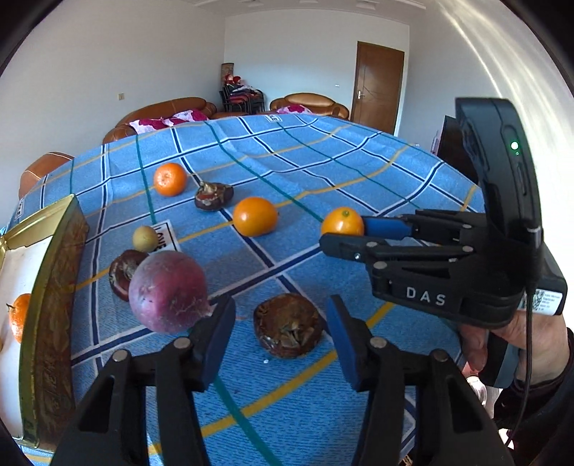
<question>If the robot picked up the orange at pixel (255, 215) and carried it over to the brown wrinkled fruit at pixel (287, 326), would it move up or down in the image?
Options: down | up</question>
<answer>down</answer>
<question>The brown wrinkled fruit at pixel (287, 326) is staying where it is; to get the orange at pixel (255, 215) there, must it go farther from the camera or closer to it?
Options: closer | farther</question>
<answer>closer</answer>
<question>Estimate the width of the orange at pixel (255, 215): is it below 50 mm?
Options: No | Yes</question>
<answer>Yes</answer>
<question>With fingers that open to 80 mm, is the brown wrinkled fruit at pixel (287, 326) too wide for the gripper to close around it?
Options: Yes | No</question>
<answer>No</answer>
